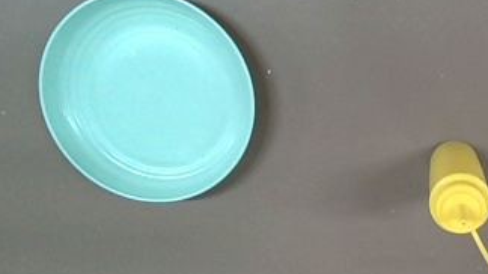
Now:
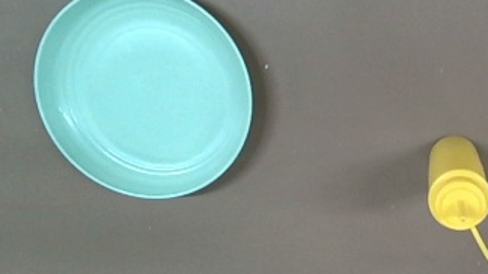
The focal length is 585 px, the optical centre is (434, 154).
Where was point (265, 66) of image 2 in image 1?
[268, 71]
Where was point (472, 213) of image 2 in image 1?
[472, 216]
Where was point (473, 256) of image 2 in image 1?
[474, 260]
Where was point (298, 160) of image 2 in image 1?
[300, 164]
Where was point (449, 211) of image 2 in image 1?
[450, 215]
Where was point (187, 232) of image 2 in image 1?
[189, 236]
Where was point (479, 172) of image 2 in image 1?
[480, 176]
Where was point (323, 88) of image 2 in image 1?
[325, 92]
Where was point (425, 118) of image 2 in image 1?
[426, 123]
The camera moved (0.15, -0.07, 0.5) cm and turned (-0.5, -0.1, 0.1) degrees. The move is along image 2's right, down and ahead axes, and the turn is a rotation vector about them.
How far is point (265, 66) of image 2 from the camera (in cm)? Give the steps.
Match in image 1: (268, 71)
Lens distortion: small
With the camera's turn undone = (268, 71) rotated by (0.5, 0.1, -0.1) degrees = (269, 66)
Parallax in x = 269 - 265 = 4 px, too small to triangulate
Depth by eye ~ 55.0 cm
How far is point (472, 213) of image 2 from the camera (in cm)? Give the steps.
Match in image 1: (472, 216)
Lens distortion: small
With the camera's turn undone = (472, 216) rotated by (0.5, 0.1, -0.1) degrees = (473, 211)
Parallax in y = 211 - 213 = -2 px, too small to triangulate
Depth by eye ~ 42.7 cm
